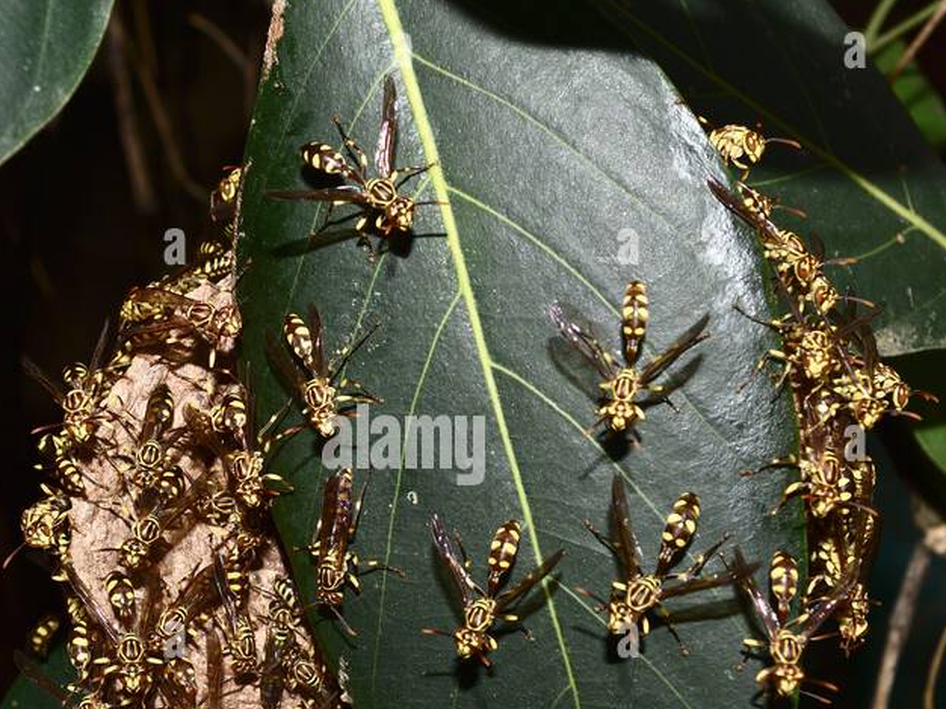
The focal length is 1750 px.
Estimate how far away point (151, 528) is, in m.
0.194
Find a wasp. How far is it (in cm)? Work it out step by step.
Position in the image: (363, 180)
Edges: (339, 120), (384, 239)
Apparent span = √((384 - 339)² + (239 - 120)²) = 127 px
True span ≈ 1.2 cm
Distance = focal length × true span / apparent span = 1750 × 1.2 / 127 = 16.5 cm
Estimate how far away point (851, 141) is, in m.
0.203
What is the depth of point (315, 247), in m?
0.171
